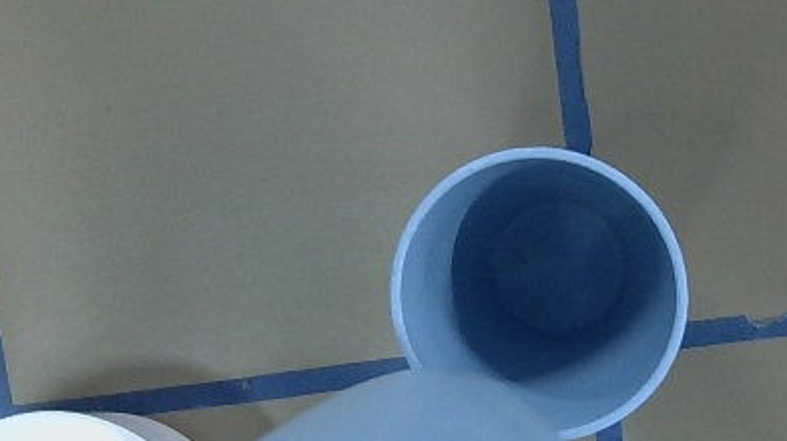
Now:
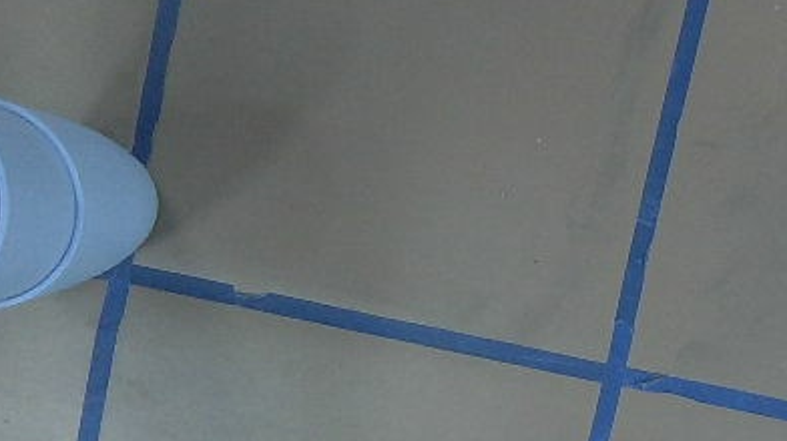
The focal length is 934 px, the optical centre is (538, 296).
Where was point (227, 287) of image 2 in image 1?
[737, 320]
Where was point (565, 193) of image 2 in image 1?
out of view
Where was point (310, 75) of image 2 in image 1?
[765, 17]
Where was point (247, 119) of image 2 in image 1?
[703, 101]
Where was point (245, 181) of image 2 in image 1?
[723, 180]
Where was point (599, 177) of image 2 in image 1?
out of view
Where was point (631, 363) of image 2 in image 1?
out of view
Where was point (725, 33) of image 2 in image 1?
out of view
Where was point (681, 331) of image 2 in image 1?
out of view
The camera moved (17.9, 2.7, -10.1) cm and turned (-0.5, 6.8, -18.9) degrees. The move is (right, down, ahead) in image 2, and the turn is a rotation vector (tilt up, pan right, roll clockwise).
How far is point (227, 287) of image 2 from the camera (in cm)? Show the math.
Match in image 1: (737, 320)
Lens distortion: small
With the camera's turn undone = (737, 320) rotated by (0.5, -6.8, 18.9) degrees = (609, 356)
Disparity in x = 609 - 227 = 382 px
Pixels from centre = 609 - 538 = 71 px
Depth = (focal length × move right - pixels from centre × move ahead) / disparity = (934 × 17.9 - 71 × (-10.1)) / 382 = (16718.6 - (-717.1)) / 382 = 17435.7 / 382 = 45.6 cm
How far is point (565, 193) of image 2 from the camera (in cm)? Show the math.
Match in image 1: out of view, so can't triangulate
Depth by eye ≈ 45.3 cm
